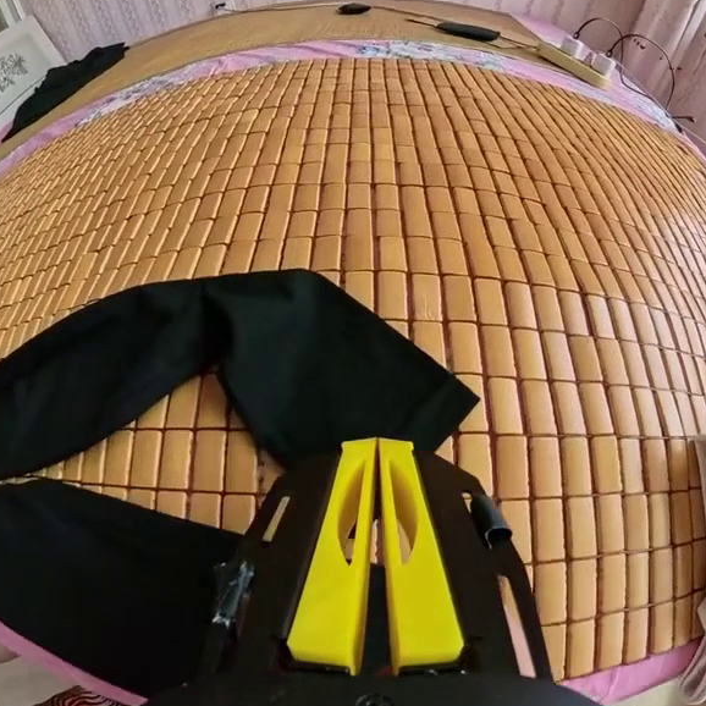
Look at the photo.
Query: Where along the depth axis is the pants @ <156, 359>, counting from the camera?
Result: 22.2 cm
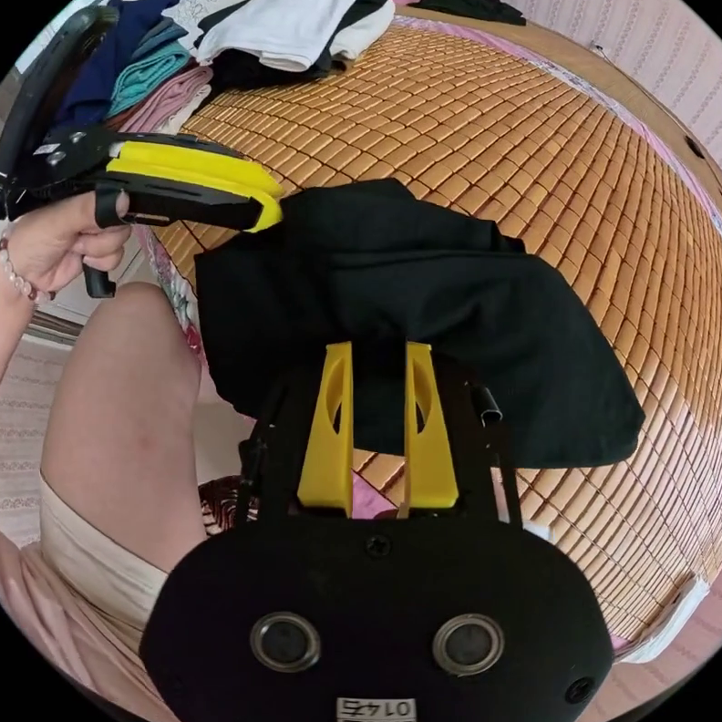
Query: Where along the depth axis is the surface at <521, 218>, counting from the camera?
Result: 18.7 cm
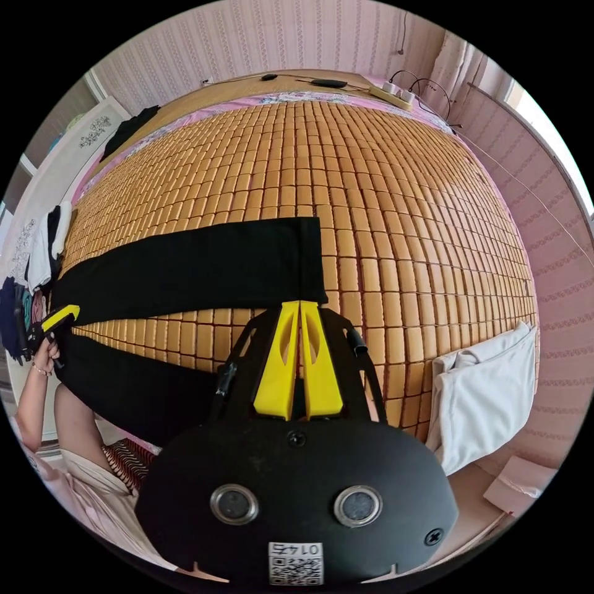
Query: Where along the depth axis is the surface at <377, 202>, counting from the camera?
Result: 20.1 cm
